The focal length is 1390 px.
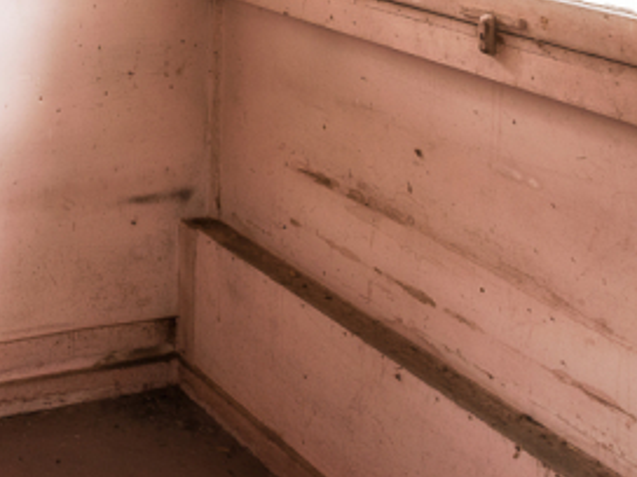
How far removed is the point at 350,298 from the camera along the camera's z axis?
13.4ft

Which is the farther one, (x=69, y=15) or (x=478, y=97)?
(x=69, y=15)

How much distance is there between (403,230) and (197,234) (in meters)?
1.10

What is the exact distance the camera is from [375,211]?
3926mm

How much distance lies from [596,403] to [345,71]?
123 cm

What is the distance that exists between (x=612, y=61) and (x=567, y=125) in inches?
8.9

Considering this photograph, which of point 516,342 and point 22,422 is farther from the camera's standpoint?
point 22,422

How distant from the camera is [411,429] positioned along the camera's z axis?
3.75 m

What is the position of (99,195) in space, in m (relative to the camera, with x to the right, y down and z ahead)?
(-0.74, -0.14, 4.65)

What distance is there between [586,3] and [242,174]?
1.79 meters

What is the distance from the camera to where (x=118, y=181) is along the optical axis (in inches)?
184

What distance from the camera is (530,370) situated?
3437 mm

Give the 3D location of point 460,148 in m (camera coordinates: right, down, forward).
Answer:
(0.35, -0.23, 3.55)

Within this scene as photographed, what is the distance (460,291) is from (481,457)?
42 cm

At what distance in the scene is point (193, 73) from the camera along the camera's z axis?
4688 millimetres

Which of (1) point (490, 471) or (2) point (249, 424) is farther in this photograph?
(2) point (249, 424)

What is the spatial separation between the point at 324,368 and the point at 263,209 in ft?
2.17

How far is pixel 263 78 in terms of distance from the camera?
4428mm

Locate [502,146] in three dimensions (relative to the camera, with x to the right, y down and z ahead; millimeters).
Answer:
(439, -225, 3416)

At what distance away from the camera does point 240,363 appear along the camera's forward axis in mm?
4549

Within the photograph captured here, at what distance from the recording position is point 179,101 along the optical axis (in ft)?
15.4
